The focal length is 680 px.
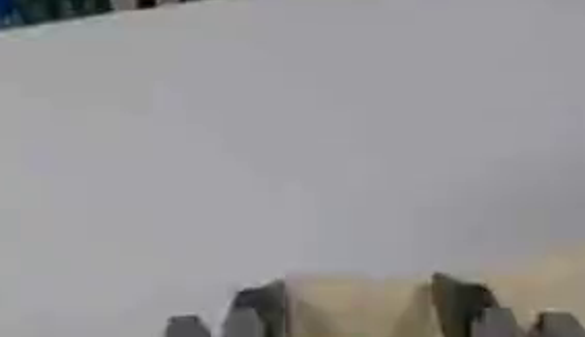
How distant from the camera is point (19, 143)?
31.8 centimetres

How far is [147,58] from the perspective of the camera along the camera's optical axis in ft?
1.19

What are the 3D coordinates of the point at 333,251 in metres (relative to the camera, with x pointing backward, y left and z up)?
(-0.253, -0.015, -0.030)

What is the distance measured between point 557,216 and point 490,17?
156 mm

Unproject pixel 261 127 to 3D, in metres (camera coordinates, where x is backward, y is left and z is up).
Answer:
(-0.315, 0.014, 0.019)

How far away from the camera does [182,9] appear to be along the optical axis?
40.1cm

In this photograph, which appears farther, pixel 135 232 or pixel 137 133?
pixel 137 133

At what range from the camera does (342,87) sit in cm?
33.2

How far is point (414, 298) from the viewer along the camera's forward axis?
0.765ft

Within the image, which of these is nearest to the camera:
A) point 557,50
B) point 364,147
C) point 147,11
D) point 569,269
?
point 569,269

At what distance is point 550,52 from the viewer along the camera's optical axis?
343mm

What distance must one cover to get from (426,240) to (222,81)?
0.14 meters

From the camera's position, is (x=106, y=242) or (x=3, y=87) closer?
(x=106, y=242)

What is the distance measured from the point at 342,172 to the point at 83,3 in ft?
3.24

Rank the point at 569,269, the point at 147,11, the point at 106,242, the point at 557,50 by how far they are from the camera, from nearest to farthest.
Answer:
the point at 569,269
the point at 106,242
the point at 557,50
the point at 147,11

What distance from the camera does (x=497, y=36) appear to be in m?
0.36

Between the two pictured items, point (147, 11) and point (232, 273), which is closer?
point (232, 273)

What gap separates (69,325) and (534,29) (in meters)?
0.27

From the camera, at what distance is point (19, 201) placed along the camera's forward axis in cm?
28.7

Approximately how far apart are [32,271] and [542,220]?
0.19 m

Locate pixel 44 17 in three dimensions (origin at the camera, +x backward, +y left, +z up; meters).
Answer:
(-1.165, 0.421, 0.258)

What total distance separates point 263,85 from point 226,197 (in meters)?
0.08

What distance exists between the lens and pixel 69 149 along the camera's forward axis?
1.022 ft
